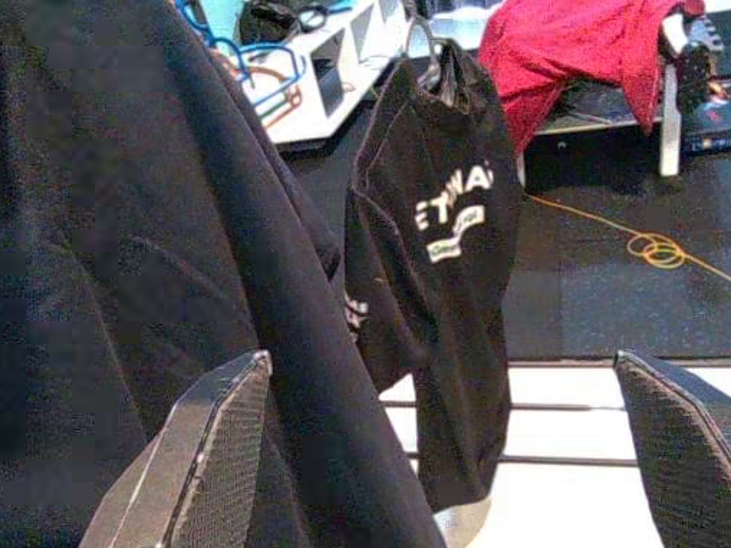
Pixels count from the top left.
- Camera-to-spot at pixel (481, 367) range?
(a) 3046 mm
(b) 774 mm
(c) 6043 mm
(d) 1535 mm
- b
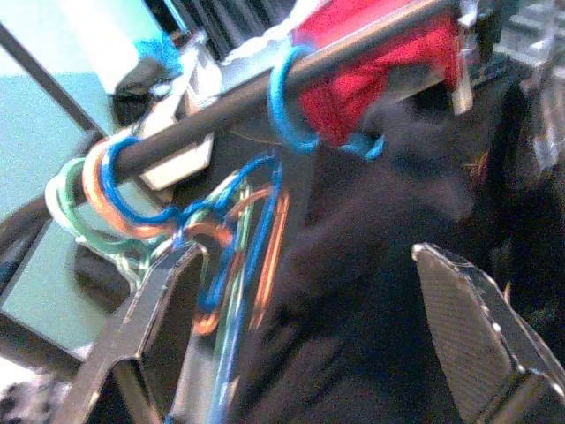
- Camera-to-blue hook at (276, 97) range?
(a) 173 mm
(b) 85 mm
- a
